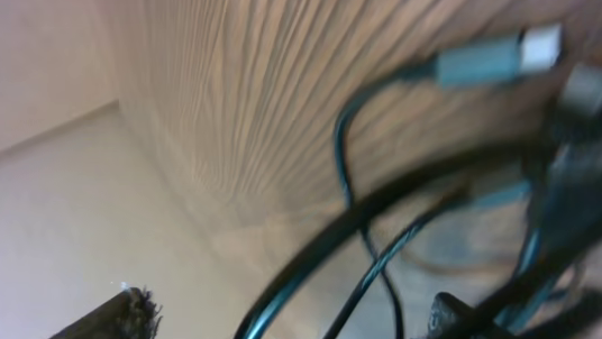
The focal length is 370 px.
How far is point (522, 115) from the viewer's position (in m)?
0.10

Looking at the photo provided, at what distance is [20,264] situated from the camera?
77.9 cm

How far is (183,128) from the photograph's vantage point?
423 millimetres

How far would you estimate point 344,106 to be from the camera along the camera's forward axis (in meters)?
0.16

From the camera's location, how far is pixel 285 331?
0.64 metres

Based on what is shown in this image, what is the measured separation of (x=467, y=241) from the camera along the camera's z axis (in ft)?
0.48

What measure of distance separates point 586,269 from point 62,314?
0.97 m

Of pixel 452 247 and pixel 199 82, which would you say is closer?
pixel 452 247

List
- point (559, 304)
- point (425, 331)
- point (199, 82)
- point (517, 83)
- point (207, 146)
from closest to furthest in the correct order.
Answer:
point (517, 83), point (559, 304), point (425, 331), point (199, 82), point (207, 146)

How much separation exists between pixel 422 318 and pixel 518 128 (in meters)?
0.14

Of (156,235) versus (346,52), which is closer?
(346,52)

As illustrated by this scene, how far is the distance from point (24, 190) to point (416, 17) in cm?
95.5

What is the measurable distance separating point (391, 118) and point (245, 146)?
0.17m

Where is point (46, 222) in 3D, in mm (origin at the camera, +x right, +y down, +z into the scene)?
(-577, 121, 809)

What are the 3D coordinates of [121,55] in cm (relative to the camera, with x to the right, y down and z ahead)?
(-24.3, -15.4, 49.0)

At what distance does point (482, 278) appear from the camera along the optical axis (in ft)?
0.49

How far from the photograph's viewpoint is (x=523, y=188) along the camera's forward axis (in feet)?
0.36

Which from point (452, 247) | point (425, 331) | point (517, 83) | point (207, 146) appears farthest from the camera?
point (207, 146)

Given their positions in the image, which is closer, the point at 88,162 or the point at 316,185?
the point at 316,185

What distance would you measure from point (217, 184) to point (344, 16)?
0.34 meters

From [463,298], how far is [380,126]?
9.0 centimetres

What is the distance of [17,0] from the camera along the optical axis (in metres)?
0.43

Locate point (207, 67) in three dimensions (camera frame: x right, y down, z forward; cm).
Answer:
(-6.8, -7.4, 26.6)
